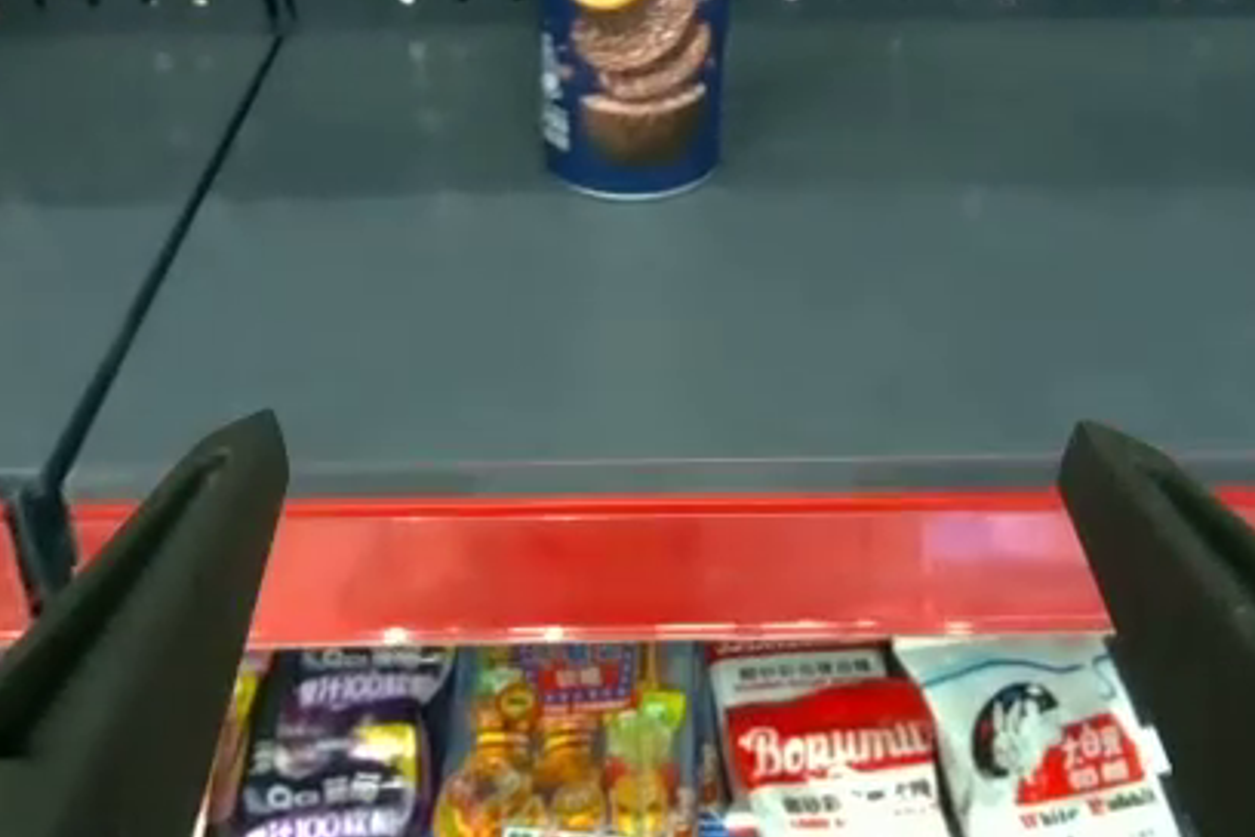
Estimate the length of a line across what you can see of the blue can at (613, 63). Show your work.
True span ≈ 5.9 cm
Opposite edges: (542, 63), (721, 63)
Span in pixels = 721 - 542 = 179 px
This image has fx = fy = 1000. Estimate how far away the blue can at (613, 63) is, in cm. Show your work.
Distance = focal length · true span / span in pixels = 1000 · 5.9 / 179 = 33.0 cm
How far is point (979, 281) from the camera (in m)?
0.313
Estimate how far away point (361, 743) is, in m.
0.634
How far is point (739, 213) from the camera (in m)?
0.341
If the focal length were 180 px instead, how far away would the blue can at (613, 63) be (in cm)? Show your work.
Distance = focal length · true span / span in pixels = 180 · 5.9 / 179 = 5.9 cm
